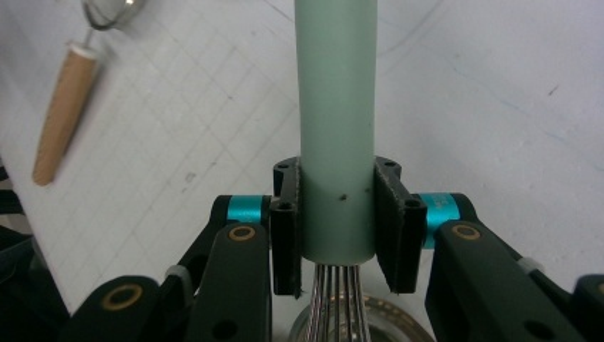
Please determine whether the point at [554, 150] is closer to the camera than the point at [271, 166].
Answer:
Yep
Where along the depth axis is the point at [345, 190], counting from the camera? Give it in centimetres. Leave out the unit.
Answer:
9.0
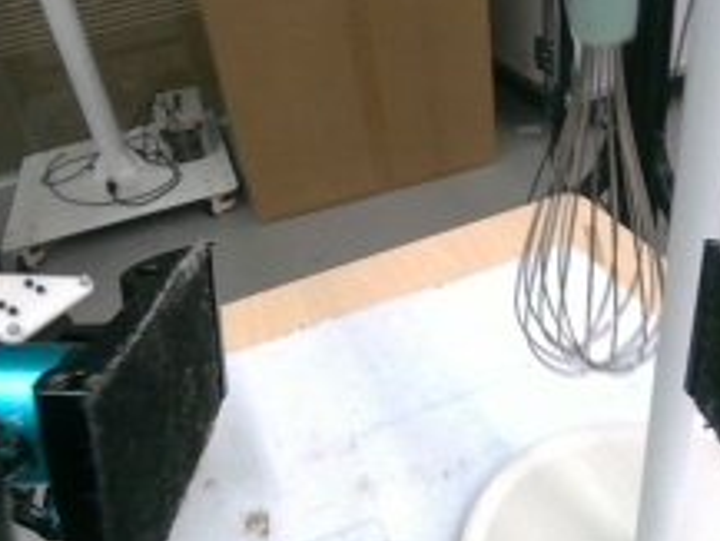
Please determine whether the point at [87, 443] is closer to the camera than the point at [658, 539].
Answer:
Yep
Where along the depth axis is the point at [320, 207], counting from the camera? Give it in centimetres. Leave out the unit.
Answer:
206.8
